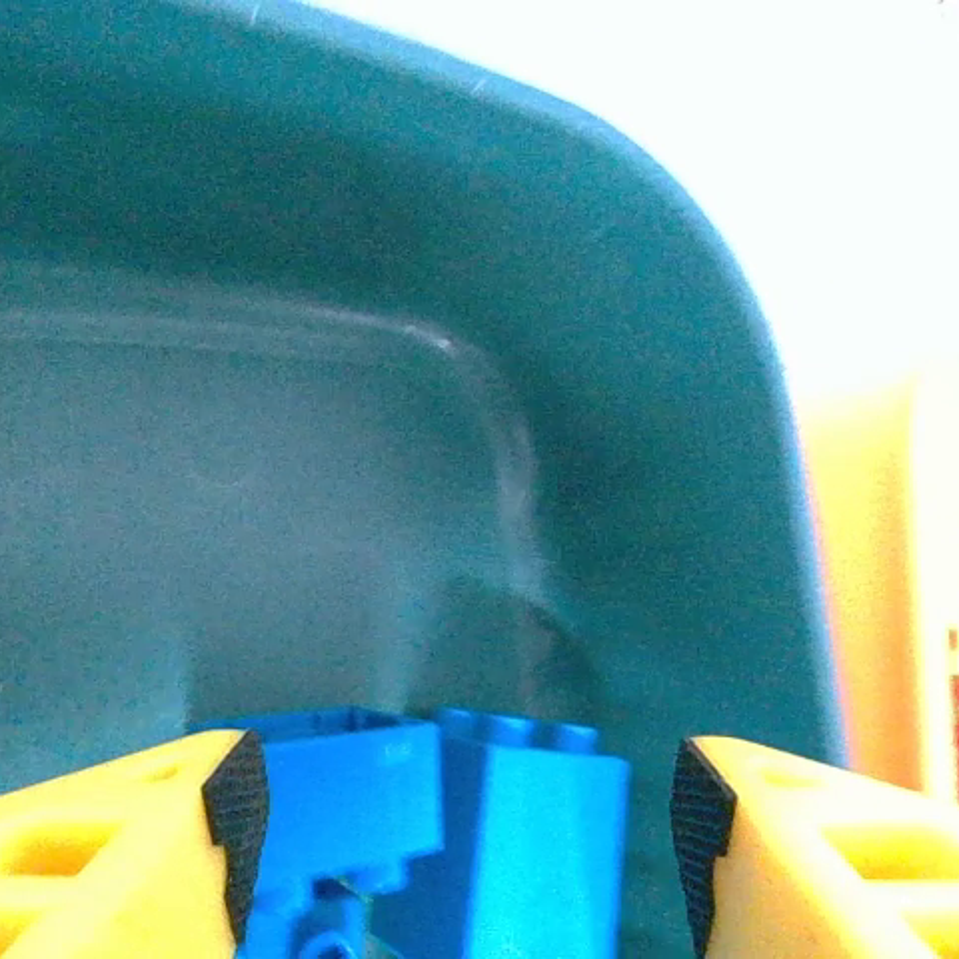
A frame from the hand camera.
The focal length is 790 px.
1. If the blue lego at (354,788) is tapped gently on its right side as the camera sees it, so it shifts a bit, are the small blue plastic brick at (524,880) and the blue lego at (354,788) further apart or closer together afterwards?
further apart
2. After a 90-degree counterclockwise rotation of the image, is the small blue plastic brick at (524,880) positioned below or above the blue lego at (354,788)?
above
